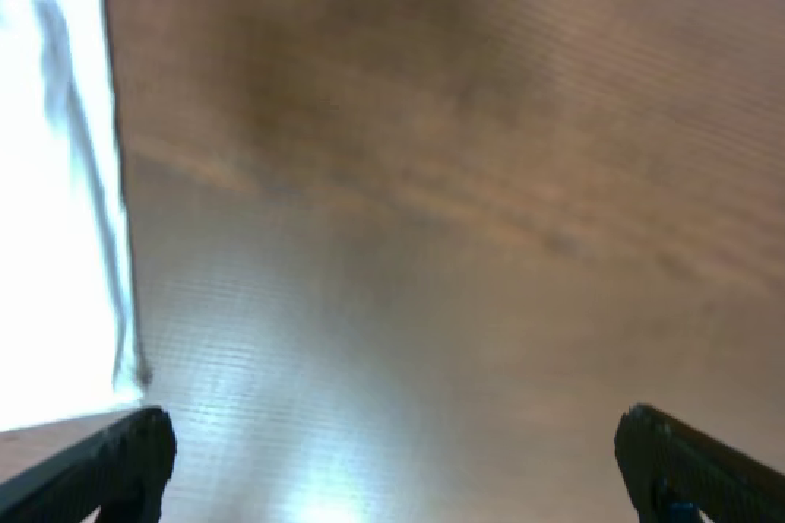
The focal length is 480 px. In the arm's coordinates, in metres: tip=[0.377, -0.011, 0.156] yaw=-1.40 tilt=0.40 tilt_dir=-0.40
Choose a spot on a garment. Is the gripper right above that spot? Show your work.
Garment: pixel (32, 338)
Spot straight below the gripper: (327, 290)
Error right in the picture ≈ -0.134 m
Error up in the picture ≈ -0.016 m
Picture right, in the arm's axes = (cos(yaw), sin(yaw)) = (cos(-1.40), sin(-1.40)) = (0.170, -0.985)
Picture up, in the arm's axes = (-sin(yaw), cos(yaw)) = (0.985, 0.170)
Move = error right * picture right + error up * picture up = -0.134 * (0.170, -0.985) + (-0.016) * (0.985, 0.170) = (-0.039, 0.129) m
Goal = tip + move = (0.377, -0.011) + (-0.039, 0.129) = (0.338, 0.118) m
Length of the move = sqrt((-0.039)^2 + 0.129^2) = 0.135 m
Lined up (within 0.02 m)? 0.135 >= 0.02, so no
